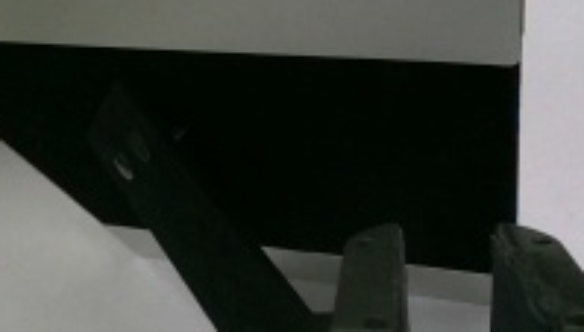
Question: The spot at pixel column 441, row 218 — depth, in m? Use a full sentence.
Answer: Seen from the camera, the spot at pixel column 441, row 218 lies at a depth of 0.180 metres.

Question: The spot at pixel column 468, row 265 — depth, in m? Use a full sentence.
Answer: Seen from the camera, the spot at pixel column 468, row 265 lies at a depth of 0.198 metres.

Question: The spot at pixel column 512, row 71 — depth, in m? Use a full sentence.
Answer: Seen from the camera, the spot at pixel column 512, row 71 lies at a depth of 0.126 metres.

